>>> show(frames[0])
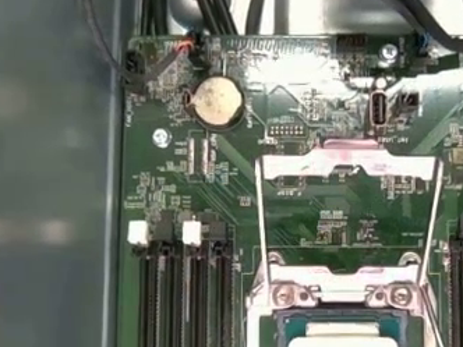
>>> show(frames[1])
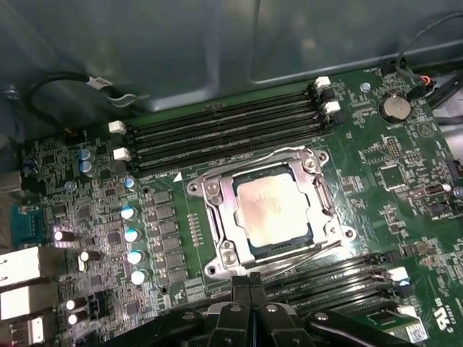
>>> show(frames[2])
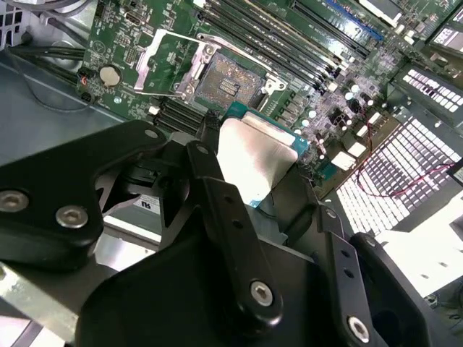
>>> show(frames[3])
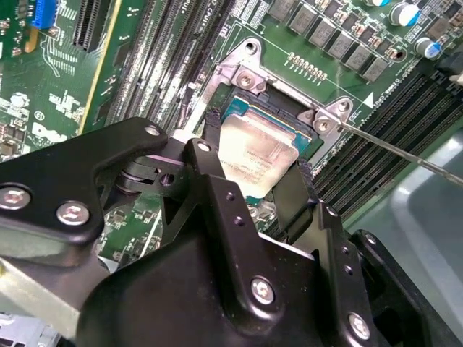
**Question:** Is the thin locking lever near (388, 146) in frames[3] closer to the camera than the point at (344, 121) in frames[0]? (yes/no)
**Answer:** yes

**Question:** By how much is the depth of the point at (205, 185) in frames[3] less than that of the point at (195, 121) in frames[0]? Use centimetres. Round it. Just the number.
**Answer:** 15

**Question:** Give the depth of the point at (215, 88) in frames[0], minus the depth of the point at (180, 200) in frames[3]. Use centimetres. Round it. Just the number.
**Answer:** 12

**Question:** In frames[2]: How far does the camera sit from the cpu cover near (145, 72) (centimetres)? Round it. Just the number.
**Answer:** 30

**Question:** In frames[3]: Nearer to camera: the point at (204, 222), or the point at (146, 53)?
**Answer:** point at (204, 222)

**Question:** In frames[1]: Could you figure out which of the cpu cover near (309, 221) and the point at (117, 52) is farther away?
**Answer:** cpu cover near (309, 221)

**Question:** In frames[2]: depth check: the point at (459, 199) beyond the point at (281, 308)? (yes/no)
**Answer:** yes

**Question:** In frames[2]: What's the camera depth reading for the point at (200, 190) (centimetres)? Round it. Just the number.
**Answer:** 9

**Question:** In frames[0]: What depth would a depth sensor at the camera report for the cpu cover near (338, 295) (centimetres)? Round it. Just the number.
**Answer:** 21

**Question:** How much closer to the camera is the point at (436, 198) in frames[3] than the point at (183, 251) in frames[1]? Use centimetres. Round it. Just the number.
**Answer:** 3

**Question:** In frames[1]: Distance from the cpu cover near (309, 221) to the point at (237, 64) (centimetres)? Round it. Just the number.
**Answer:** 11

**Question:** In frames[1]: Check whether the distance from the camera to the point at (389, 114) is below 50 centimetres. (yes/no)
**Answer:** yes

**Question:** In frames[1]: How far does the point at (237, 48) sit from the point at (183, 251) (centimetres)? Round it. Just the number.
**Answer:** 13

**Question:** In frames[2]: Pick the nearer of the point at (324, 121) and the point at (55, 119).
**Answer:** point at (55, 119)

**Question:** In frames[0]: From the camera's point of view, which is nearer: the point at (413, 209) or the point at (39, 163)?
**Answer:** point at (39, 163)

